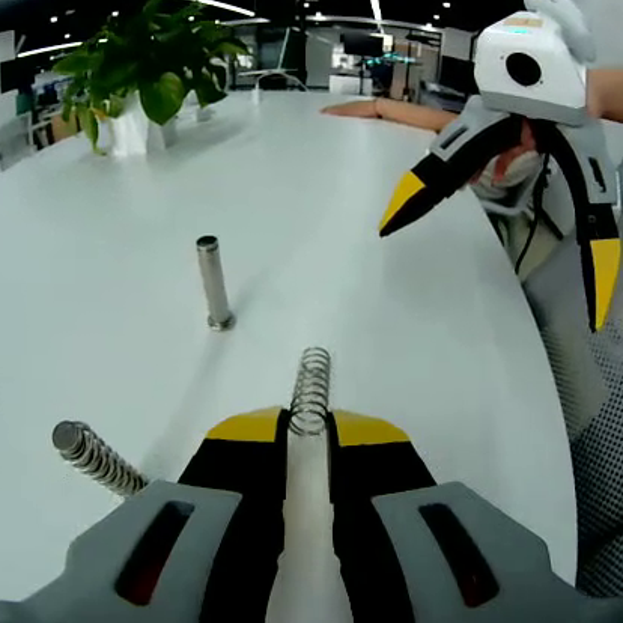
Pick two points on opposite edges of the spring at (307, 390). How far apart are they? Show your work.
Actual size ≈ 1.6 cm
Edge pixels: (293, 388), (329, 395)
Size in pixels = √((329 - 293)² + (395 - 388)²) = 37 px
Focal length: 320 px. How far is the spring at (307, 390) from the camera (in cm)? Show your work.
Distance from the camera = focal length × actual size / size in pixels = 320 × 1.6 / 37 = 13.8 cm
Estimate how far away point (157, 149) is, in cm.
52.8
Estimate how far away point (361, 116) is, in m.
0.831
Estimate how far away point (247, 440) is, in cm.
8.4
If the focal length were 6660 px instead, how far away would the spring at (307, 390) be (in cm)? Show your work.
Distance from the camera = focal length × actual size / size in pixels = 6660 × 1.6 / 37 = 288.0 cm
